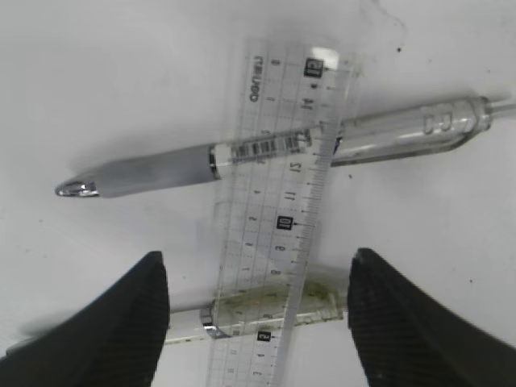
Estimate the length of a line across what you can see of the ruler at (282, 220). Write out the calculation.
Physical size ≈ 3.1 cm
Edges: (224, 207), (314, 228)
Size in the image = √((314 - 224)² + (228 - 207)²) = 92 px
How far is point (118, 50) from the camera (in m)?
0.121
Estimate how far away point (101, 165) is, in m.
0.135
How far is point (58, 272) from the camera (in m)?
0.156
